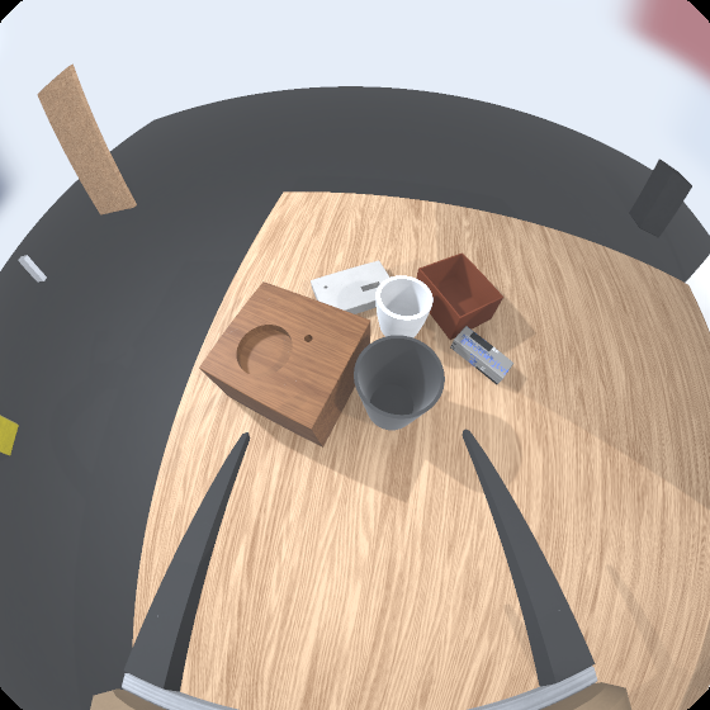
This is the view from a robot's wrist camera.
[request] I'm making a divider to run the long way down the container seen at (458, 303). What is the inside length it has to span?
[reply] 2.9 inches
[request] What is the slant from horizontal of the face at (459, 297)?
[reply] 0°
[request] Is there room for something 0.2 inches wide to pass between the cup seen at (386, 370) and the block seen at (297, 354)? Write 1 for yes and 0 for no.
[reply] 1
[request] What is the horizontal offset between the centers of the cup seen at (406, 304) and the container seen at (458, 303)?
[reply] 2.9 inches
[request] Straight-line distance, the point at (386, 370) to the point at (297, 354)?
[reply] 3.4 inches
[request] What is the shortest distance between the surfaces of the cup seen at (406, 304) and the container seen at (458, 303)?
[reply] 0.5 inches
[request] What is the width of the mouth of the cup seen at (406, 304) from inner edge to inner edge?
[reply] 1.9 inches
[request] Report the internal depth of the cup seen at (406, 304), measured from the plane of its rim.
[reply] 1.7 inches
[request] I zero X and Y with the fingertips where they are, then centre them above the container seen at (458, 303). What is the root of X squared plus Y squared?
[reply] 8.7 inches
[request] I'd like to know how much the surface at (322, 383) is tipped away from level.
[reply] 0°
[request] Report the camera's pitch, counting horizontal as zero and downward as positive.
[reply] 62°
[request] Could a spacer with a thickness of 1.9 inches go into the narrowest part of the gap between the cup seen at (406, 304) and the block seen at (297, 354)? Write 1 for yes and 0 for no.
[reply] 0
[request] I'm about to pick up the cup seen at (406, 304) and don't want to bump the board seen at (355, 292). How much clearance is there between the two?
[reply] 0.3 inches
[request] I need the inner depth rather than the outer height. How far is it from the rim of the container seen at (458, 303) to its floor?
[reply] 1.6 inches
